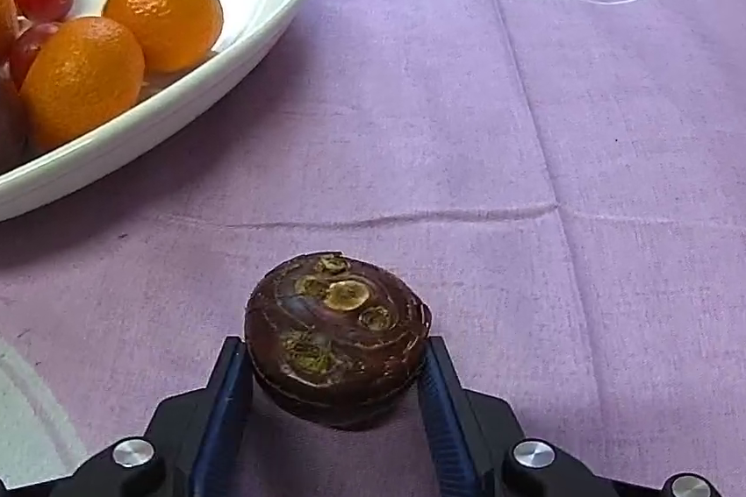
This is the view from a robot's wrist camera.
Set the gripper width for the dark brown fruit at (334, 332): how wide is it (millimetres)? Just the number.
39
